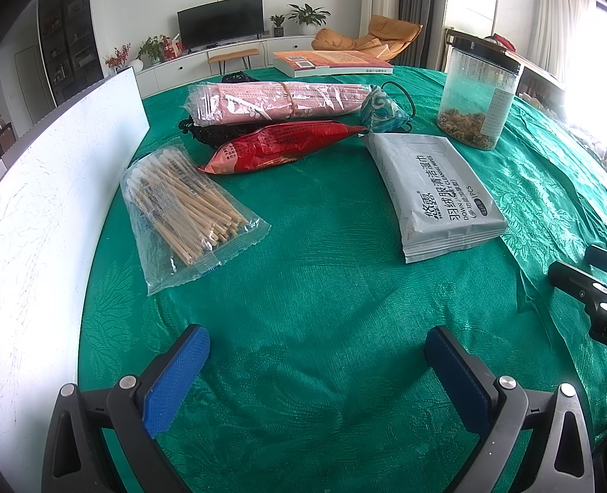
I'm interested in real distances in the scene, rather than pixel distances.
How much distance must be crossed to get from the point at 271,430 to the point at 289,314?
55mm

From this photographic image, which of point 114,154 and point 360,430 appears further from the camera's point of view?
point 114,154

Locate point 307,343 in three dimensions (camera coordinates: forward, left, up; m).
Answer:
(0.110, -0.002, -0.044)

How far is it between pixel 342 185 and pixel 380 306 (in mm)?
93

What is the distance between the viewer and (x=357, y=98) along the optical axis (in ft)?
0.762

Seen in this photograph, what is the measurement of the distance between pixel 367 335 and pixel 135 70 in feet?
10.221

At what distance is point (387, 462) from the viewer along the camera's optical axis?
0.072 m

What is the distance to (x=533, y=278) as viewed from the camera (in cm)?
12.0

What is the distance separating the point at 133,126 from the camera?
9.09 inches

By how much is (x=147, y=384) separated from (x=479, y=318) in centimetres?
15.3

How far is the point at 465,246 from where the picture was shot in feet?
0.448

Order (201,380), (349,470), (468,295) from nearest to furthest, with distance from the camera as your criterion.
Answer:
(349,470) < (201,380) < (468,295)

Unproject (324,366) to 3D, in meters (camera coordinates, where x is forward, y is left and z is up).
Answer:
(0.102, -0.009, -0.052)

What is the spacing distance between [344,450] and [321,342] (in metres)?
0.051

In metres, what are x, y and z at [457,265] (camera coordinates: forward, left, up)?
(0.132, -0.091, -0.011)

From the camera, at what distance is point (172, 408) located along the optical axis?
68mm

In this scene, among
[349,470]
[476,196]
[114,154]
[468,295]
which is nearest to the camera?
[349,470]

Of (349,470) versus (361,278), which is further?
(361,278)

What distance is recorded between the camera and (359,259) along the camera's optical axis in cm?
13.7

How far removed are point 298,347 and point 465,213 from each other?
127 millimetres

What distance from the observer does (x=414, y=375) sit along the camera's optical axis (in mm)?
96

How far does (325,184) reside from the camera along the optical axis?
0.178m

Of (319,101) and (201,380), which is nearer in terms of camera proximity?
(201,380)
